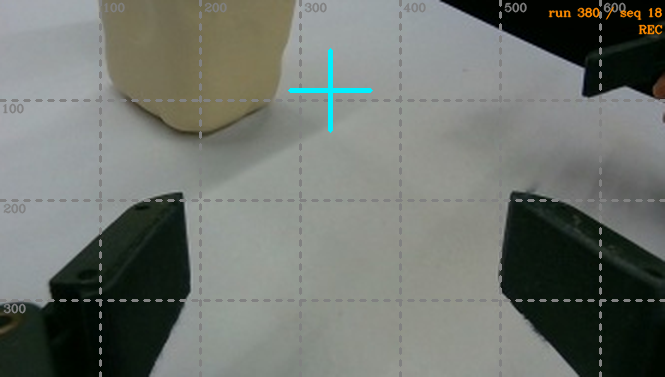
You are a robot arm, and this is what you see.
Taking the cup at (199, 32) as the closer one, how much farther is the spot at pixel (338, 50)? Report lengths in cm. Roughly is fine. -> 18 cm
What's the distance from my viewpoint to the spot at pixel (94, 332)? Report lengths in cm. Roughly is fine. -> 6 cm
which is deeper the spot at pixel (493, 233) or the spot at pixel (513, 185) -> The spot at pixel (513, 185)
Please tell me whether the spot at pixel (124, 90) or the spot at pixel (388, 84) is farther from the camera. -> The spot at pixel (388, 84)
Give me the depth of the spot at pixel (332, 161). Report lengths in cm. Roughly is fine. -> 26 cm
